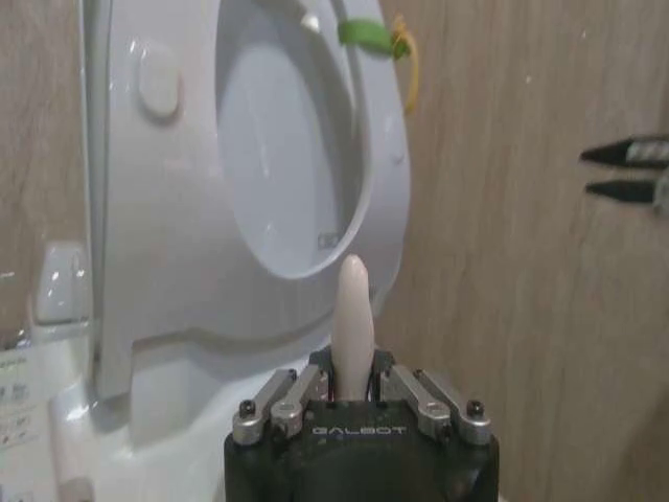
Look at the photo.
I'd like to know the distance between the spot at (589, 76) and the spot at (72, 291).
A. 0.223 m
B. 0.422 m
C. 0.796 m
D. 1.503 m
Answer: C
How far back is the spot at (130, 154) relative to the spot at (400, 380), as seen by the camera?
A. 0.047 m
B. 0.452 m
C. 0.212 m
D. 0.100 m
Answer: D
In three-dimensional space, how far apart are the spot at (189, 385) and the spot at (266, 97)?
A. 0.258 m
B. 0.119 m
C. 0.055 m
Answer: A
